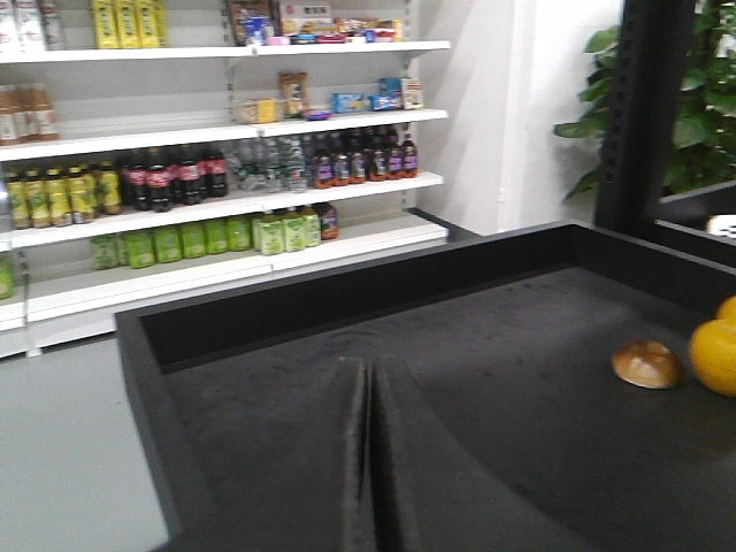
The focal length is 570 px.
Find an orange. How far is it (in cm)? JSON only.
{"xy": [714, 338], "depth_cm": 60.7}
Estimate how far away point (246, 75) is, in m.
2.480
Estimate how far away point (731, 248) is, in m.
0.855
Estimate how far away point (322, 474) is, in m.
0.075
